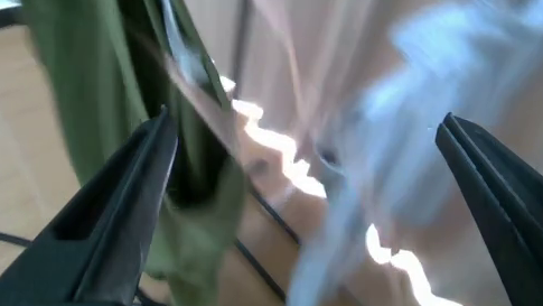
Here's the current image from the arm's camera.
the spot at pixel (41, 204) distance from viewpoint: 119 centimetres.
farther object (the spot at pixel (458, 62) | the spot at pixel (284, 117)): The spot at pixel (284, 117).
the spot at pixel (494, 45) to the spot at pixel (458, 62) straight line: 5 centimetres.
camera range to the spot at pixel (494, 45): 31 centimetres.
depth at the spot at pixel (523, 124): 63 centimetres.
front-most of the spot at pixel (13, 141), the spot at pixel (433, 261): The spot at pixel (433, 261).
